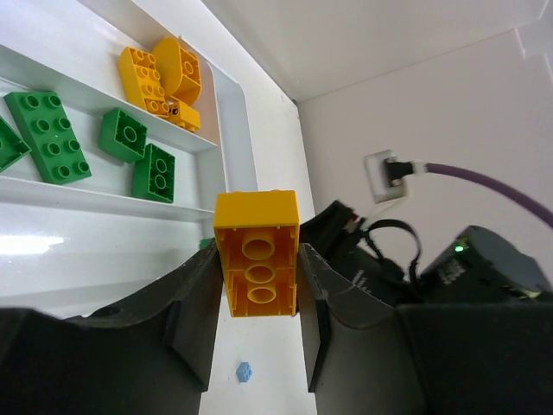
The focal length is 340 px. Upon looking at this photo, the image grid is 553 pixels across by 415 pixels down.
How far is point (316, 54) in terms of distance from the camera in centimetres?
71.8

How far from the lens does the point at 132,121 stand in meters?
0.285

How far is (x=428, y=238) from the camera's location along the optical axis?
751 millimetres

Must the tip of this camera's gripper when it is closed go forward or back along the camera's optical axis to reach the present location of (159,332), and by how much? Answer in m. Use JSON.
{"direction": "back", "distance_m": 0.083}

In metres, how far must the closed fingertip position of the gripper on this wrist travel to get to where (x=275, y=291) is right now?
0.020

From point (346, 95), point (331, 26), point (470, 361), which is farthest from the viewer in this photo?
point (346, 95)

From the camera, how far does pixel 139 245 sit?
0.293 m

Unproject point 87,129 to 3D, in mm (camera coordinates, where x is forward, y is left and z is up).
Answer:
(267, 152, 66)

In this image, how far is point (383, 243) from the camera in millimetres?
789

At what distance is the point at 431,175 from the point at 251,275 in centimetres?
72.2

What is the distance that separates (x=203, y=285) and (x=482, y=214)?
0.761m

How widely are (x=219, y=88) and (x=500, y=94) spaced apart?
62.5 centimetres

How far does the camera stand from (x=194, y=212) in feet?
1.113

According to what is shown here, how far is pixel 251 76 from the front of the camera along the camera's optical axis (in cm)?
62.1

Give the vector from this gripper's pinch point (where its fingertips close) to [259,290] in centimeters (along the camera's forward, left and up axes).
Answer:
(0.7, 0.3, -2.0)

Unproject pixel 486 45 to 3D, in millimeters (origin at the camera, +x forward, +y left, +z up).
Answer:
(739, -461, 369)

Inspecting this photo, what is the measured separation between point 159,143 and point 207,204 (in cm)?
8.4

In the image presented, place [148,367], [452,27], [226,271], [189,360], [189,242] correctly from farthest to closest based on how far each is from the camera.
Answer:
[452,27]
[189,242]
[226,271]
[189,360]
[148,367]

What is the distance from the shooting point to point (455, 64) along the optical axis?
761 millimetres

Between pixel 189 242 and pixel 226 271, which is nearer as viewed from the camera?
pixel 226 271

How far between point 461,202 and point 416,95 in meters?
0.271

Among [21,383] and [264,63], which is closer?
[21,383]

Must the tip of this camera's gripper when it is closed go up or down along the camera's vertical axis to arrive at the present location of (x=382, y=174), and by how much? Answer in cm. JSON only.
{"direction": "up", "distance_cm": 4.7}

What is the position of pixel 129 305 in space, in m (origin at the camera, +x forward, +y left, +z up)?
(0.079, 0.035, -0.022)

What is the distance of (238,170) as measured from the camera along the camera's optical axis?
17.97 inches

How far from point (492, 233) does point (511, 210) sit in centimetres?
56.5

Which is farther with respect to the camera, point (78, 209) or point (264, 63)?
point (264, 63)
